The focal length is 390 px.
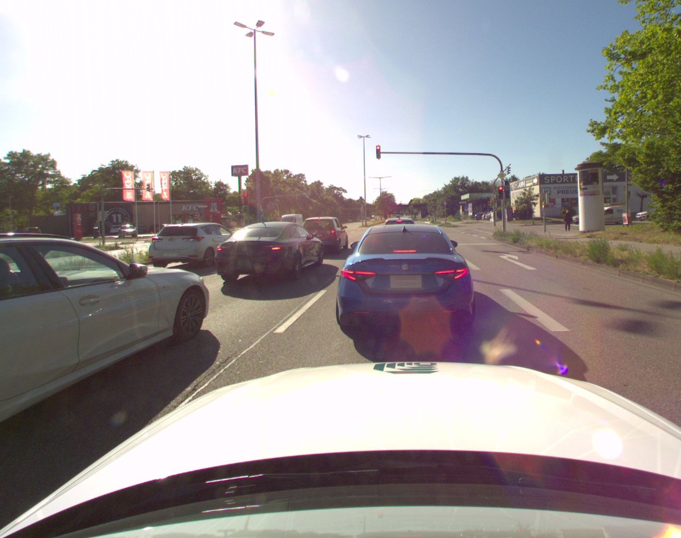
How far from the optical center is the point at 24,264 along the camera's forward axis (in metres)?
3.60

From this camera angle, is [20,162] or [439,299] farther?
[20,162]

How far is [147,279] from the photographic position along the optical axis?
4.64 metres

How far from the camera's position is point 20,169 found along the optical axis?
83.6 m

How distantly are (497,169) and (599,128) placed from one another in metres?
6.86

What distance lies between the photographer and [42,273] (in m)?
3.52

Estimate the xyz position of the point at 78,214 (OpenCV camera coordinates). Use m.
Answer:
(-34.83, -7.78, 58.28)

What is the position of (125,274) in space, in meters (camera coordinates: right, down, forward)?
(-2.18, 0.02, 4.48)

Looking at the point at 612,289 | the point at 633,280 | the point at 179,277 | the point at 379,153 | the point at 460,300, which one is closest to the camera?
the point at 460,300

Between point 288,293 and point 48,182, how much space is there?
99412 mm

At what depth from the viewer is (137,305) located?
438 cm

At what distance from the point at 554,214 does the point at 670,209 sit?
137 ft

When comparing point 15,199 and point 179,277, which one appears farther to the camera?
point 15,199

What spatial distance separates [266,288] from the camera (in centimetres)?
897

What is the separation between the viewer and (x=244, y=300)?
7830 mm

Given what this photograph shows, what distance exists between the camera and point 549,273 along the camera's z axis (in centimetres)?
949

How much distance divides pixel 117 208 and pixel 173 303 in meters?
77.2

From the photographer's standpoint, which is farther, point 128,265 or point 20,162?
point 20,162

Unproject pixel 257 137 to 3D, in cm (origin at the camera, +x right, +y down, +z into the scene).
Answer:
(-542, -881, 2631)

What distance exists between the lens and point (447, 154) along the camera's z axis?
23.3 metres

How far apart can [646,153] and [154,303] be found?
1759cm

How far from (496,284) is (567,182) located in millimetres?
51484

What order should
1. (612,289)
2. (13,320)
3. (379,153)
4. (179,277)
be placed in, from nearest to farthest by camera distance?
(13,320)
(179,277)
(612,289)
(379,153)
